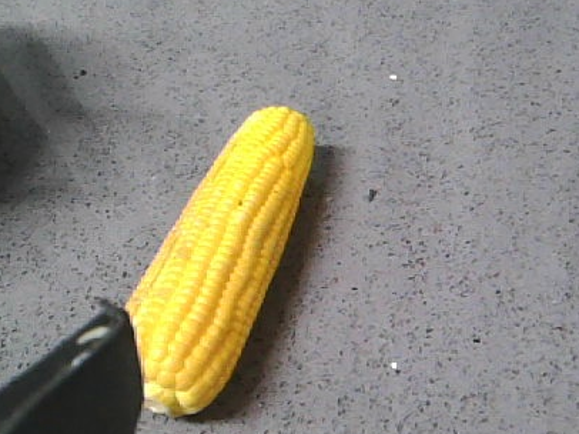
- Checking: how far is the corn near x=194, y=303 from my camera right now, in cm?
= 27.1
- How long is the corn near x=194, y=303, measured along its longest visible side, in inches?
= 6.0
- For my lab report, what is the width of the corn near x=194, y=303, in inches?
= 1.8
